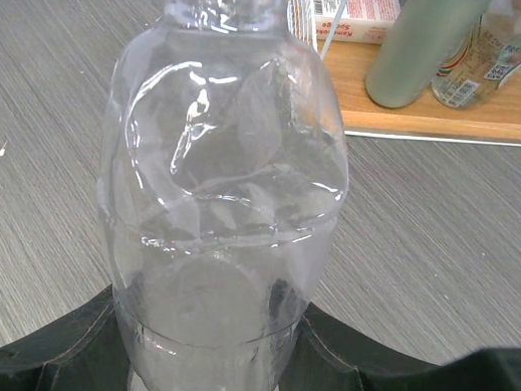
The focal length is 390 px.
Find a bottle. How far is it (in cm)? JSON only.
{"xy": [430, 27], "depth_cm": 33.4}
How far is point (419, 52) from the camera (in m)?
0.35
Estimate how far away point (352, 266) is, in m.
0.37
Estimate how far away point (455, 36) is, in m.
0.34
